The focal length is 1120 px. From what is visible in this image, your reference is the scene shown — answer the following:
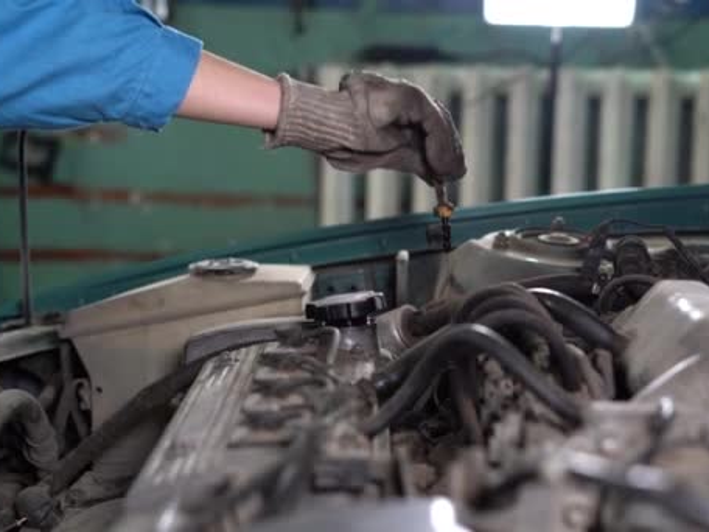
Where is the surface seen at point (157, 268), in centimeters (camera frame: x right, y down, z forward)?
(-34, 0, 195)

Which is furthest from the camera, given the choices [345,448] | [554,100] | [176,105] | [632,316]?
[554,100]

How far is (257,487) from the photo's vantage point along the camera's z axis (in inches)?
29.0

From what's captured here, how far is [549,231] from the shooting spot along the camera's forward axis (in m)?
1.60

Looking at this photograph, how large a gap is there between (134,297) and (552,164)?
2132mm

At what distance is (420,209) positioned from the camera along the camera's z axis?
346 cm

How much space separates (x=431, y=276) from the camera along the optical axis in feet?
5.86

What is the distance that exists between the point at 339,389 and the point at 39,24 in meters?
0.57

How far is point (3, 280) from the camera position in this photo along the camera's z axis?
372 centimetres

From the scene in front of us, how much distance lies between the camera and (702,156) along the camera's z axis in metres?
3.41

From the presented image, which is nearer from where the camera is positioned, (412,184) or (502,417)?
(502,417)

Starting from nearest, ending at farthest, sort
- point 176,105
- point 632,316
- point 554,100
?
1. point 632,316
2. point 176,105
3. point 554,100

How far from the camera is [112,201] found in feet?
11.9

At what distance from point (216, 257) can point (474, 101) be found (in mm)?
1669

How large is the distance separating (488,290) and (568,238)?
16.6 inches

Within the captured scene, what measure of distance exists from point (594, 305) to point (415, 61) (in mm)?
2233

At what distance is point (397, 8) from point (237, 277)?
6.99 ft

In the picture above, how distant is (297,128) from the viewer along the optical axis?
1441 mm

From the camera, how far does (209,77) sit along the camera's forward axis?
138cm

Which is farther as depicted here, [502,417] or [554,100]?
[554,100]

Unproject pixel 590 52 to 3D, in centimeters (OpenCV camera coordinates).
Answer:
(75, -68, 354)

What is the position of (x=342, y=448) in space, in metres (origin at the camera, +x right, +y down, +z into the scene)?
(-0.01, 0.15, 0.89)

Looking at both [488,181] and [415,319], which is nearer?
[415,319]
